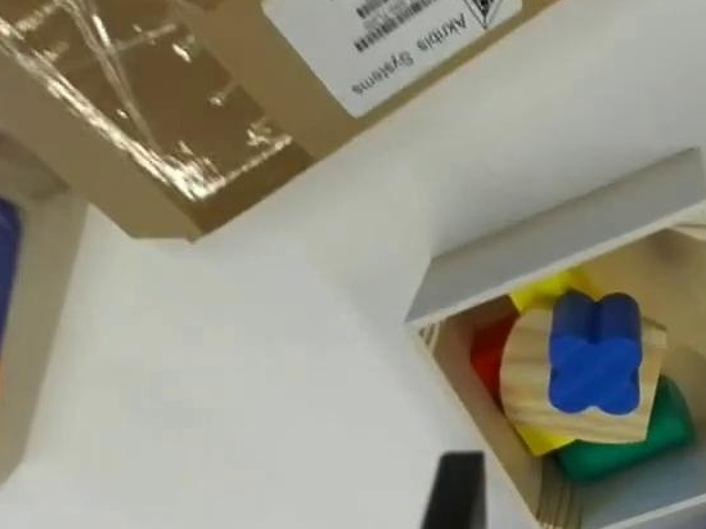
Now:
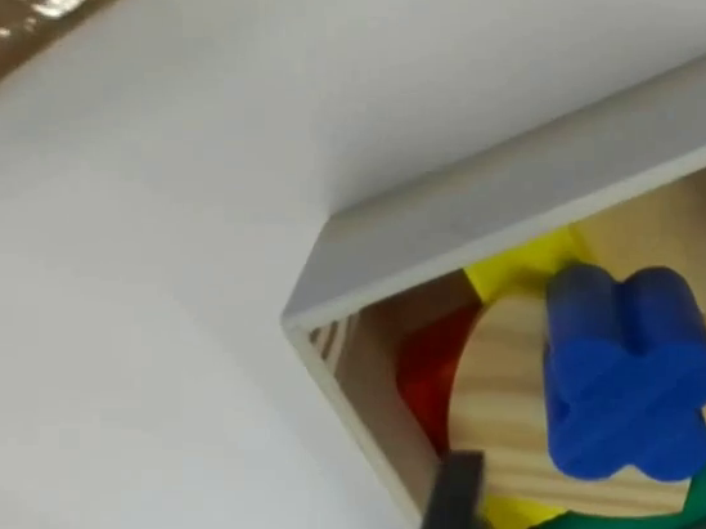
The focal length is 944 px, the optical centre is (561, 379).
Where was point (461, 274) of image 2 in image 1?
[506, 297]
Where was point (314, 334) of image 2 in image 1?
[421, 331]
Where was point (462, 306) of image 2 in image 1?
[508, 314]
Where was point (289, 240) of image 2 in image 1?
[407, 271]
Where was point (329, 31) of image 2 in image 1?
[431, 153]
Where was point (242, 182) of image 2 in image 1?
[380, 238]
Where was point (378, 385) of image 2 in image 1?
[457, 360]
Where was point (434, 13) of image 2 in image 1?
[491, 142]
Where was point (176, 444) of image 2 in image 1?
[337, 396]
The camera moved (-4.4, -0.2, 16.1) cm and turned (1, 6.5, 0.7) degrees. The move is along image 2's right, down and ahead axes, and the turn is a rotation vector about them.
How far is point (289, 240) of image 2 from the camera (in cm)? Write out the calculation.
In image 1: (407, 271)
Lens distortion: small
With the camera's turn undone = (407, 271) rotated by (-1, -6.5, -0.7) degrees = (294, 288)
Shift in y = 288 - 240 = 48 px
Pixels from centre = 288 - 379 = -91 px
Depth = (focal length * move down - pixels from centre * move ahead) / shift = (944 * (-0.2) - (-91) * 16.1) / 48 = (-188.8 - (-1465.1)) / 48 = 1276.3 / 48 = 26.6 cm
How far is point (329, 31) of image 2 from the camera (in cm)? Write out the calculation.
In image 1: (431, 153)
Lens distortion: small
With the camera's turn undone = (431, 153) rotated by (-1, -6.5, -0.7) degrees = (318, 168)
Shift in y = 168 - 31 = 137 px
Pixels from centre = 168 - 379 = -211 px
Depth = (focal length * move down - pixels from centre * move ahead) / shift = (944 * (-0.2) - (-211) * 16.1) / 137 = (-188.8 - (-3397.1)) / 137 = 3208.3 / 137 = 23.4 cm
